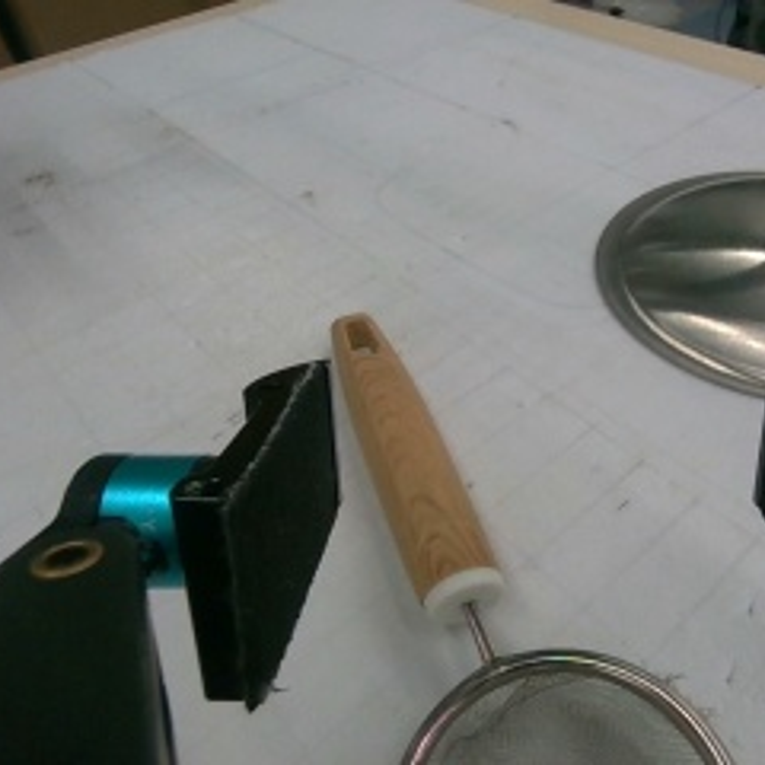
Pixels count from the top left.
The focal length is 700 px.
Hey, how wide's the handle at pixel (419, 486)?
approximately 2 cm
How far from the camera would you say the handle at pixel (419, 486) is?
approximately 18 cm
